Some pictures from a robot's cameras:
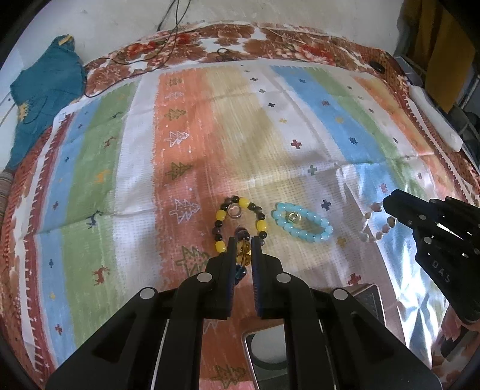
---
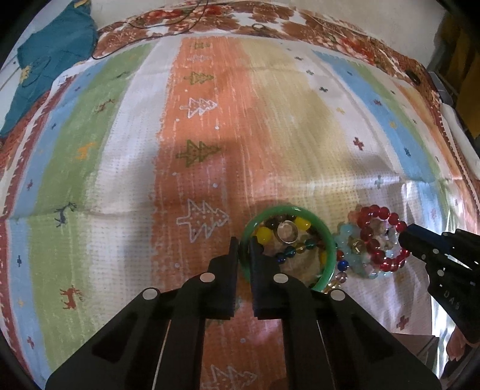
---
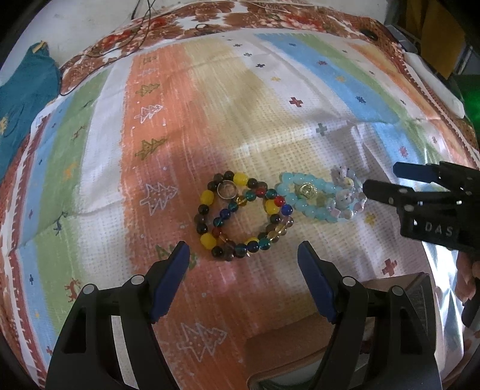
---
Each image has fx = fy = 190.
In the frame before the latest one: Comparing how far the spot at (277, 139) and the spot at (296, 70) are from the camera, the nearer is the spot at (277, 139).
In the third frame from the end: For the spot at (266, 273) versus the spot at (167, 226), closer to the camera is the spot at (266, 273).
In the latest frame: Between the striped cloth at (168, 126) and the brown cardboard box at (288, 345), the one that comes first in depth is the brown cardboard box.
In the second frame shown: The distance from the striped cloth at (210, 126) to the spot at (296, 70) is 20.8 cm.
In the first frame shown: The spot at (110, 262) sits 18.4 cm from the camera.
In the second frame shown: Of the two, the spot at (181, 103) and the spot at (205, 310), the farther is the spot at (181, 103).
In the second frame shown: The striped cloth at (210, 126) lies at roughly 17.9 cm from the camera.
